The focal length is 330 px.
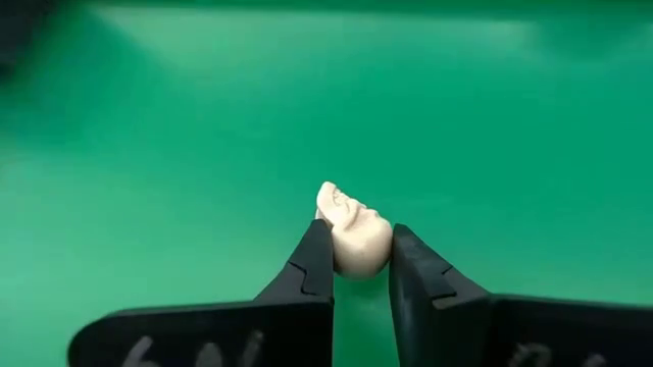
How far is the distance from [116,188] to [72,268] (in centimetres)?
3.6

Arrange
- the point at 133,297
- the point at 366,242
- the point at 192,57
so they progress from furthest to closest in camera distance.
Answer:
1. the point at 192,57
2. the point at 133,297
3. the point at 366,242

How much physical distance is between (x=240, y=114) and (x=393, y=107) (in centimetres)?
7.2

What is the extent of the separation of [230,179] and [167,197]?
0.089ft

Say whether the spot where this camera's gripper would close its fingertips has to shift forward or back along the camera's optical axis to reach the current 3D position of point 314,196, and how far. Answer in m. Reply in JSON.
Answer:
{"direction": "forward", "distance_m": 0.026}

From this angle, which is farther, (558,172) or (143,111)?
(143,111)

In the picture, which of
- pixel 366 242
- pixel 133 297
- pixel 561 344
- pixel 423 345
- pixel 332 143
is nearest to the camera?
pixel 561 344

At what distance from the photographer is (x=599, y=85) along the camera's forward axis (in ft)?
0.483

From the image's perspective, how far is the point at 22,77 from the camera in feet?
0.618

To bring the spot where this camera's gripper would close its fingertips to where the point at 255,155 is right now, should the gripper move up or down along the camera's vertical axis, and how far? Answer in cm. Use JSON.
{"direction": "up", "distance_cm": 3.1}

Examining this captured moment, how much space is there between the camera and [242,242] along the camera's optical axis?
4.99 inches

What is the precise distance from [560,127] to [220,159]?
0.147 m

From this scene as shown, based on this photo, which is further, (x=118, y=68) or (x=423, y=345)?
(x=118, y=68)

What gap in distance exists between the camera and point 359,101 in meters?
0.156

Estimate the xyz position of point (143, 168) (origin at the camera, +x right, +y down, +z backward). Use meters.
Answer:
(-0.083, -0.007, -0.149)

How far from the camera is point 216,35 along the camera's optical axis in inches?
7.29

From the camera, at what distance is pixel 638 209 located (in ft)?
0.393

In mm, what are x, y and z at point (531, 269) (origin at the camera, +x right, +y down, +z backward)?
(71, 29, -114)

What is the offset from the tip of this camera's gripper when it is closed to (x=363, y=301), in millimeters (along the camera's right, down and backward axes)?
(2, 22, -6)

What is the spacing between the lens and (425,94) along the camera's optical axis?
154 mm

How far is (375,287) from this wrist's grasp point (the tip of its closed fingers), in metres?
0.021

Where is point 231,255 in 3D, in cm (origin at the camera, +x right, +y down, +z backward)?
(-3.6, 2.7, -12.4)

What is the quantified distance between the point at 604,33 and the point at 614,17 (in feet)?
0.041

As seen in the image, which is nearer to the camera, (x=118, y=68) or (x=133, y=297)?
(x=133, y=297)

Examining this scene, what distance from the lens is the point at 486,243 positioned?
0.393 ft

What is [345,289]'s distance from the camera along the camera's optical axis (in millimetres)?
117

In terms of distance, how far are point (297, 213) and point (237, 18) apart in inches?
5.04
